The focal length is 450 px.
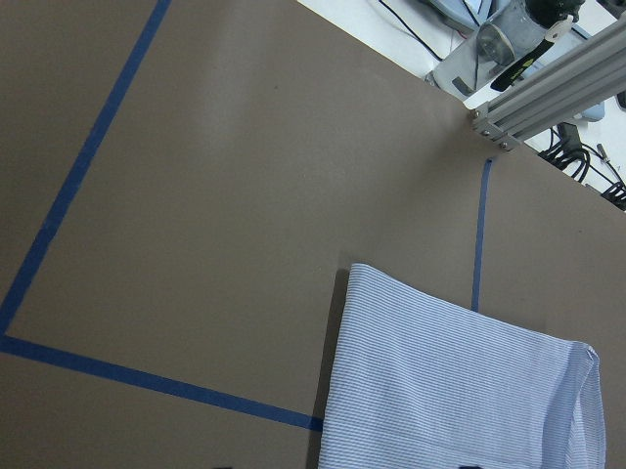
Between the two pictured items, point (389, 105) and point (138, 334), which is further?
point (389, 105)

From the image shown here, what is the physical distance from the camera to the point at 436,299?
460 millimetres

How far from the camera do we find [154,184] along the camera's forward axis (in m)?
0.36

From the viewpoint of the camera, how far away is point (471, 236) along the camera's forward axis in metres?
0.52

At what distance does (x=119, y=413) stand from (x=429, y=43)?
2.289ft

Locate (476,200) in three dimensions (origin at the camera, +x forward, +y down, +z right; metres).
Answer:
(0.536, -0.043, 0.192)

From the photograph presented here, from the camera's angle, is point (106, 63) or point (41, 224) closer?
point (41, 224)

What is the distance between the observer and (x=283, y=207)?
0.41 meters

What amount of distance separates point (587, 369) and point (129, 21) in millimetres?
610

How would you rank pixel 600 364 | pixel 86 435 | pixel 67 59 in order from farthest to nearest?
pixel 600 364, pixel 67 59, pixel 86 435

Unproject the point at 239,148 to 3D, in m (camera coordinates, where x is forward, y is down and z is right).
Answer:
(0.403, -0.079, -0.066)

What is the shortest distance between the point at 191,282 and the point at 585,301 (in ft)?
1.66

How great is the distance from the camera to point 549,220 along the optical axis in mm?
596

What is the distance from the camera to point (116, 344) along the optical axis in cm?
31.3

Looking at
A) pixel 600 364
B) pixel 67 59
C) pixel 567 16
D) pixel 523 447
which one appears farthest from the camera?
pixel 600 364

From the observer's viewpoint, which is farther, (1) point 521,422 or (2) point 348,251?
(1) point 521,422

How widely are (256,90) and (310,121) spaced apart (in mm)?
60

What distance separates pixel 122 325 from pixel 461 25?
728 mm

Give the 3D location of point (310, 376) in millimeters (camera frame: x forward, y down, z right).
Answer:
(377, 116, -2)

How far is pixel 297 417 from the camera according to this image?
362 millimetres

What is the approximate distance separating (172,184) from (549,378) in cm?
44.8

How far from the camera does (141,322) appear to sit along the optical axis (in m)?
0.33

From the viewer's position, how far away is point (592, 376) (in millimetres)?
541
